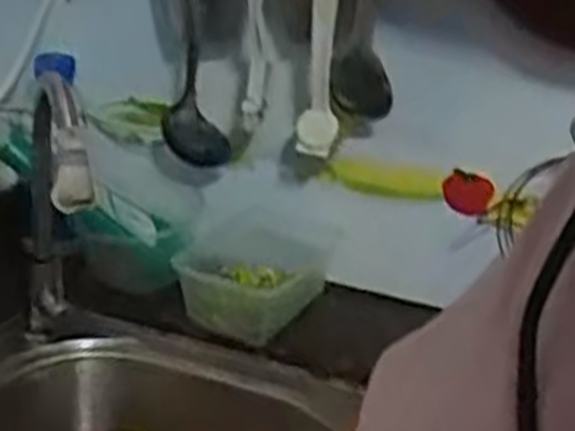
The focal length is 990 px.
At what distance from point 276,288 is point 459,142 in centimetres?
27.8

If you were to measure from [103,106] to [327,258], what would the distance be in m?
0.363

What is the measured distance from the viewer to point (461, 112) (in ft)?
3.666

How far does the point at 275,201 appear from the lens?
45.49 inches

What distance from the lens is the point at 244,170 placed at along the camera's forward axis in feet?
3.855

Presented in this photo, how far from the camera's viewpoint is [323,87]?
1061 millimetres

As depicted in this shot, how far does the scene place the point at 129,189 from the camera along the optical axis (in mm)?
1107

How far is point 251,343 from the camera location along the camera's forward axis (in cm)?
99.1

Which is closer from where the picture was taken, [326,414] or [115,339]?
[326,414]

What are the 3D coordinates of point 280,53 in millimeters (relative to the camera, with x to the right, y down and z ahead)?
(-8, -189, 1144)

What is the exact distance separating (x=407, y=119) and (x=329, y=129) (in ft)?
0.301

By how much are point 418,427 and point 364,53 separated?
0.811 metres

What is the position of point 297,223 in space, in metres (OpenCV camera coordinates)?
(0.011, 0.009, 1.116)

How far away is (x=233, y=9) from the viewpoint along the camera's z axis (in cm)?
110.0

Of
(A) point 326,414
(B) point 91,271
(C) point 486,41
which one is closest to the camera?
(A) point 326,414

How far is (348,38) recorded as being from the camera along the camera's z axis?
1.054 m

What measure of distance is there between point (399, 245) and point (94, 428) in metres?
0.376

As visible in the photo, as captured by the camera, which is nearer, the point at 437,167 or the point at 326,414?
the point at 326,414

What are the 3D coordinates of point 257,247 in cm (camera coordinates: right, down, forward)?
(-3.3, 3.4, 108.1)

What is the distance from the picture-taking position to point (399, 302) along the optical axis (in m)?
1.049

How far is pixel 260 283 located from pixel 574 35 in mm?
404

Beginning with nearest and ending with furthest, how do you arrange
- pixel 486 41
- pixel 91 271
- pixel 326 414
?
1. pixel 326 414
2. pixel 91 271
3. pixel 486 41

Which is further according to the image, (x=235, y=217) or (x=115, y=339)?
(x=235, y=217)
